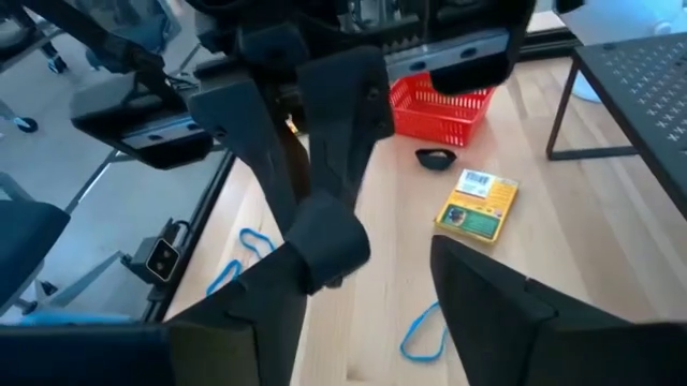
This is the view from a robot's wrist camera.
What depth does the camera see the yellow printed box seen at (473,214) at? Measure in centimeters. Answer: 41.7 centimeters.
Along the viewing direction, how far away is the red basket seen at (435,117)? Measure in centimeters. Answer: 49.6 centimeters.
Is the breadth of the yellow printed box seen at (473,214) smaller than 4 centimeters? Answer: No.
How far off is the yellow printed box seen at (473,214) from the red basket seen at (435,117)? Measure in centimeters. Answer: 15.8 centimeters.
